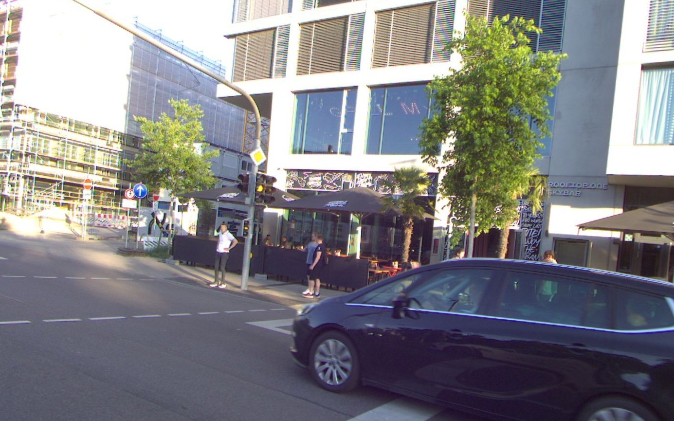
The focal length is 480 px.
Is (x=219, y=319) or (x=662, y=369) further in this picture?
(x=219, y=319)

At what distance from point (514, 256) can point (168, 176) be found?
51.7ft

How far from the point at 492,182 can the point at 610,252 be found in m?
8.91

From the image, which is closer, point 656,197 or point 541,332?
point 541,332

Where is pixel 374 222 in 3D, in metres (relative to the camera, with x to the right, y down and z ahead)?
(1.92, 0.61, 24.25)

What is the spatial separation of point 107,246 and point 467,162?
20.5 metres

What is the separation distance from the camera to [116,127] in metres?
52.3

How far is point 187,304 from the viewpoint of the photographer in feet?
34.3

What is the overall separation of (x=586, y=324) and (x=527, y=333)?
1.57ft

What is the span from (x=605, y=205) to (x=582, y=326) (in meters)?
14.3

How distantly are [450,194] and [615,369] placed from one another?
23.9 ft

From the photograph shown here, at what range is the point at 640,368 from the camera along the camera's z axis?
11.8 feet

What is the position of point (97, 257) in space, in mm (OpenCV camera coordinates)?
(-9638, 1843, 19610)

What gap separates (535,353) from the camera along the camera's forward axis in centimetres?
399

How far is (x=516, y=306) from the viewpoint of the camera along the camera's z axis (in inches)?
181

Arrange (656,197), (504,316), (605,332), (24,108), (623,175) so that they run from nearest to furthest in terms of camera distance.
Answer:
(605,332)
(504,316)
(623,175)
(656,197)
(24,108)

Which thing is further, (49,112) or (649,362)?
(49,112)

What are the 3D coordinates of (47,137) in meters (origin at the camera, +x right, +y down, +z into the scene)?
(-28.01, -6.65, 48.27)

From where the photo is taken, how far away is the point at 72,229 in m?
32.9

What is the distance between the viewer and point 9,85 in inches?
1833

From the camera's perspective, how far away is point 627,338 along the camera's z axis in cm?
373

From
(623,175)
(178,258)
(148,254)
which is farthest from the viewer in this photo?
(148,254)

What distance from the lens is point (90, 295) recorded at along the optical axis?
33.1 feet
